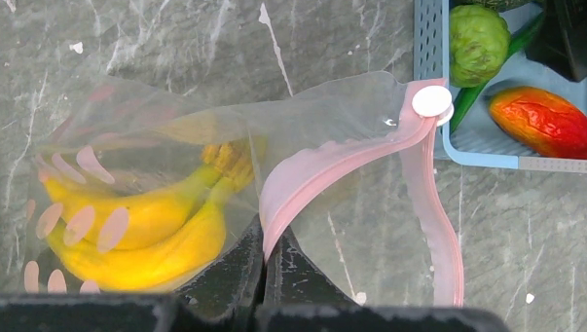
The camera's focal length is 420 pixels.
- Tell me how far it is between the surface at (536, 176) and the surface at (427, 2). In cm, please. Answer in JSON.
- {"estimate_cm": 21.1}
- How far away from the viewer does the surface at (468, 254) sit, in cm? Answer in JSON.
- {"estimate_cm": 41.7}
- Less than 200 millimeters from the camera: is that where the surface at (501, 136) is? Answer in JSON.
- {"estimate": false}
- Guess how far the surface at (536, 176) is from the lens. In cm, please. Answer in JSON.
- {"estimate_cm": 43.4}
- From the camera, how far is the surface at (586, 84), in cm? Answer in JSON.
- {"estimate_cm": 44.5}
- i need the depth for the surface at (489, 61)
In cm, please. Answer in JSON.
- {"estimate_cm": 36.5}
